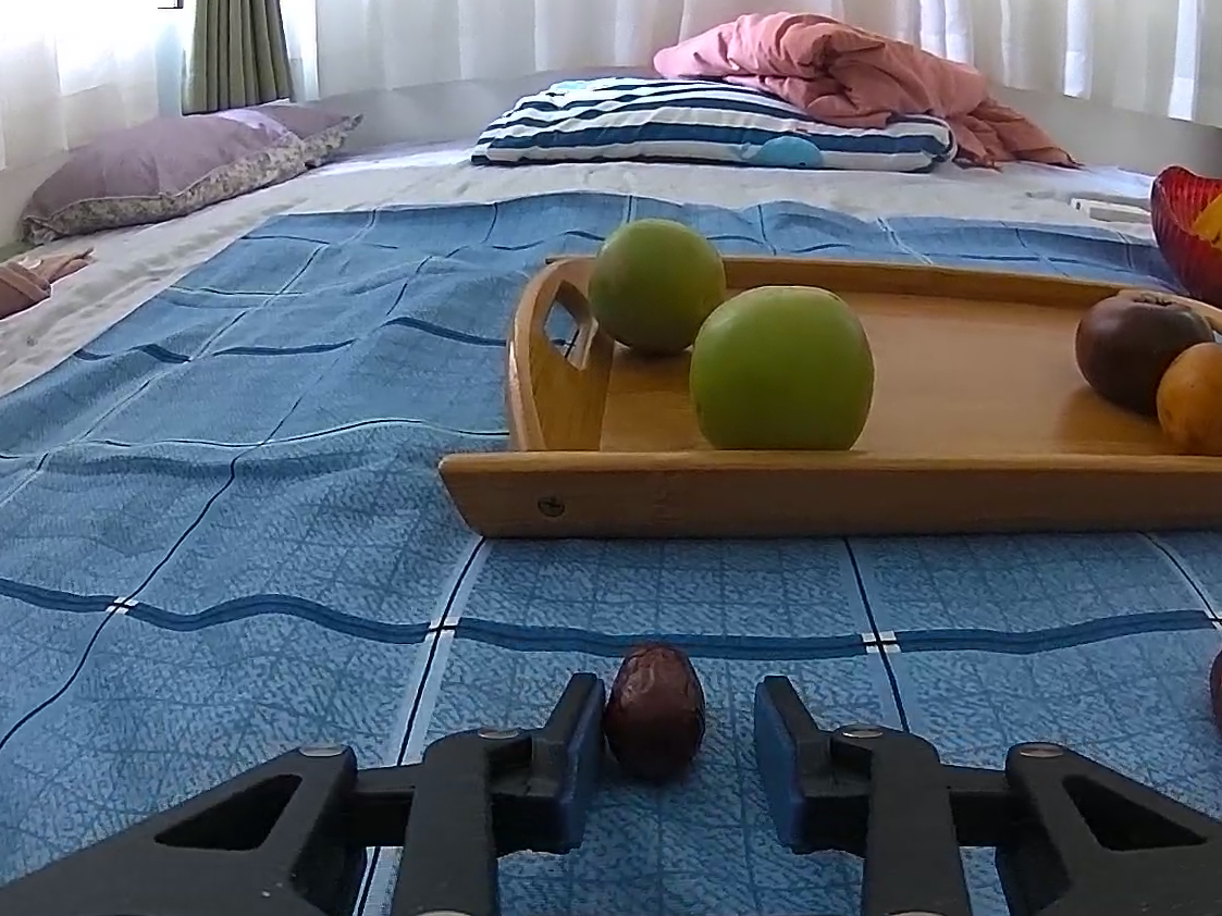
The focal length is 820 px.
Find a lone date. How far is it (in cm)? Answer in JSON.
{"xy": [653, 708], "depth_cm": 15.3}
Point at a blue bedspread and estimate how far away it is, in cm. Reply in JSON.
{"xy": [144, 491], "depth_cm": 25.5}
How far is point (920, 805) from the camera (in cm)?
8.3
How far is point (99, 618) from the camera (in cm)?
19.1
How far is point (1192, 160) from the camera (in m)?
1.53
